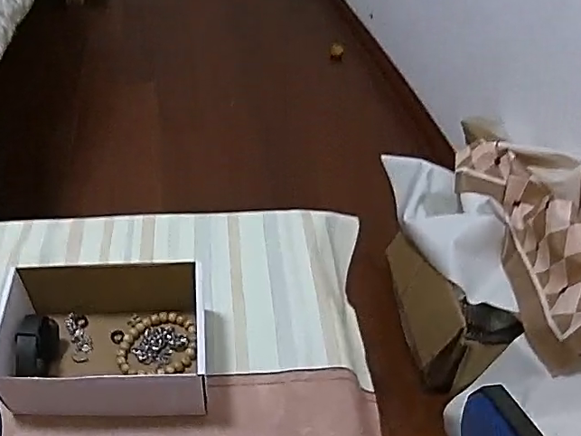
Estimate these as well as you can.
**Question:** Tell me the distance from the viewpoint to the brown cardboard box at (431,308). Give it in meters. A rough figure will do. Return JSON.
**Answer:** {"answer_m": 0.90}

